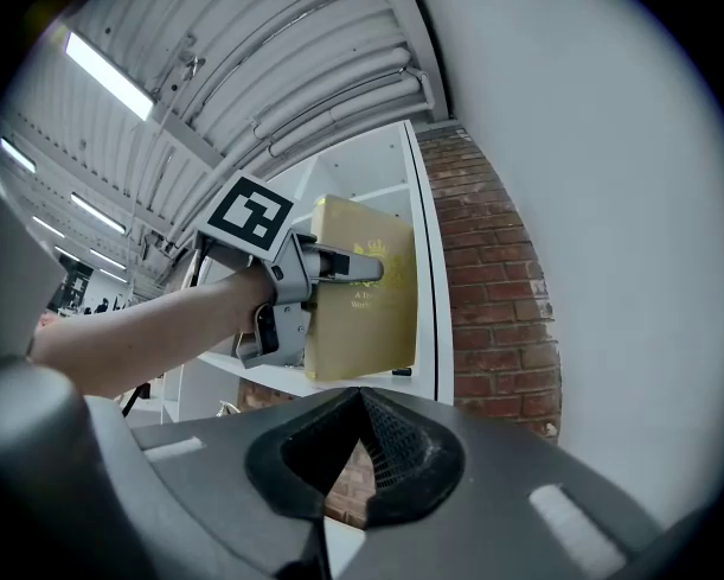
Distance from the point at (521, 278) to the shelf board at pixel (378, 381) (centimetres)? Round it. Answer in a sentence. (Use NOT_FOUND if it's out of view.) That's roughly 49 centimeters.
